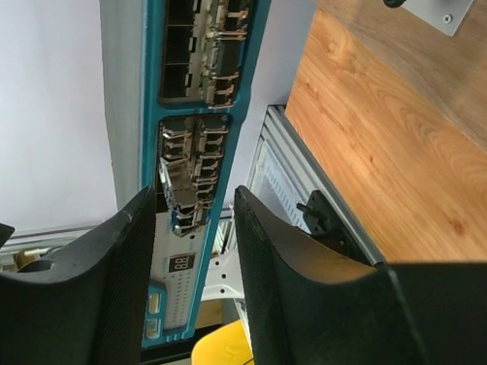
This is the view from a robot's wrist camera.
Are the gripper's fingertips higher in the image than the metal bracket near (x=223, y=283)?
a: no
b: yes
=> b
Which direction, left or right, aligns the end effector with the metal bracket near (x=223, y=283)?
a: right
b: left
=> a
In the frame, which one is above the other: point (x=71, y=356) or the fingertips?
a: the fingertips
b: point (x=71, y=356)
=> a
